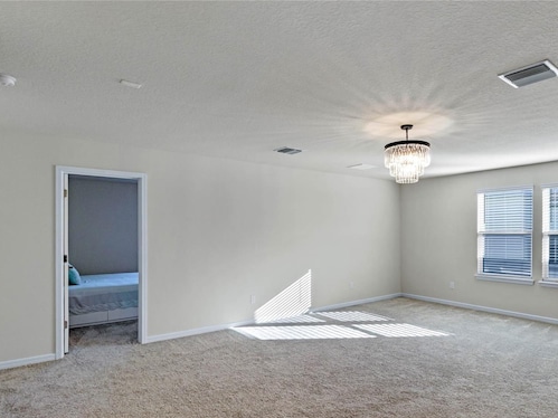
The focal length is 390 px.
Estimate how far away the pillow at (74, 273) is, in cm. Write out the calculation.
Endpoints: (70, 263), (71, 285)
True size ≈ 33.8 cm
Size in the image = √((71 - 70)² + (285 - 263)²) = 22 px
Depth = focal length · true size / size in the image = 390 · 33.8 / 22 = 599.2 cm
